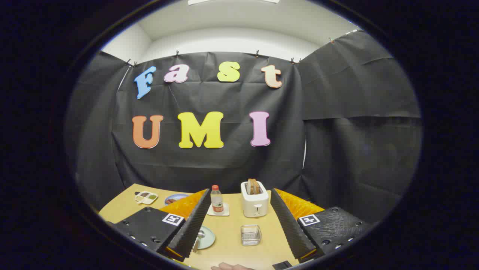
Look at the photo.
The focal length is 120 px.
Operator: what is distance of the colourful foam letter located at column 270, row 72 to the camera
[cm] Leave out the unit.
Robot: 97.8
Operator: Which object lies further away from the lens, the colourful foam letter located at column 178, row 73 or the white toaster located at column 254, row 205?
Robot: colourful foam letter
